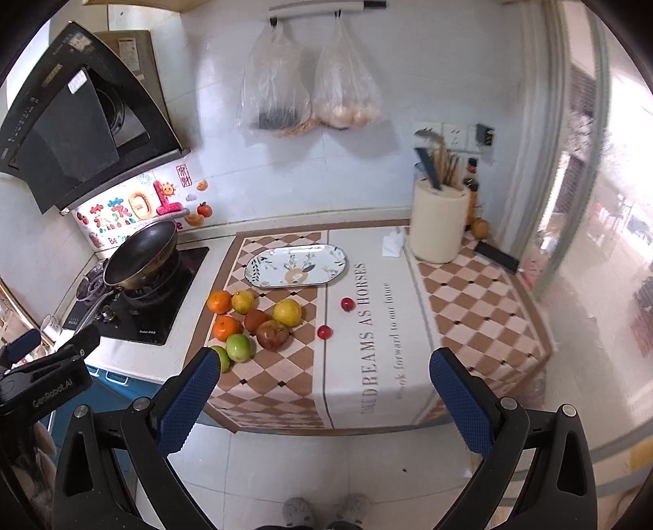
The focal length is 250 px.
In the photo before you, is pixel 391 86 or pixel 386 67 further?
pixel 391 86

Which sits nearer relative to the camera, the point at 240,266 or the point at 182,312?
the point at 182,312

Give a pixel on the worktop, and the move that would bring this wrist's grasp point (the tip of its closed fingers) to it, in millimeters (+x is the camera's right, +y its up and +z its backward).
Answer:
(482, 326), offset (366, -78, -370)

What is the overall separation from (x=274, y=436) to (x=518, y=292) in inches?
46.69

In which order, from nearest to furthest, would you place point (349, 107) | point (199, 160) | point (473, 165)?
point (349, 107) → point (473, 165) → point (199, 160)

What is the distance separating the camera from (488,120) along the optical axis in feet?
1.787

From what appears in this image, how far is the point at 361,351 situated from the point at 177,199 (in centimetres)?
80.0

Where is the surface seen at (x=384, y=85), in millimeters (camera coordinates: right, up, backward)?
(160, 519, -520)

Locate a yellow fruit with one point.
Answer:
[287,312]

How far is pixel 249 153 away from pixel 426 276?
24.46 inches

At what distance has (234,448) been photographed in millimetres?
993

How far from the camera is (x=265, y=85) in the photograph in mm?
443

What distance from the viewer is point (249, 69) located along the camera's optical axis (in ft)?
1.368

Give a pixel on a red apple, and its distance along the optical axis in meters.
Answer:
[272, 334], 0.496 meters

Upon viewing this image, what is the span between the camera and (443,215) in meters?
0.556

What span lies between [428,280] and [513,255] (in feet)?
1.377

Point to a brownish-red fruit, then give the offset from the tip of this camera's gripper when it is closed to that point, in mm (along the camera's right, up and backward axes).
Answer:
(256, 320), offset (-151, -59, -408)

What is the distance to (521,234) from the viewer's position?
0.652 metres

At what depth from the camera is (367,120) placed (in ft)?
1.711

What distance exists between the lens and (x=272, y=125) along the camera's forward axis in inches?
20.44

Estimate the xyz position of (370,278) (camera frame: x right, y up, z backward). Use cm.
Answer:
(11.8, -0.2, -65.0)

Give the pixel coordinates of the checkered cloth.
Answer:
[469,301]

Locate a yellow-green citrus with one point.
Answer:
(243, 301)
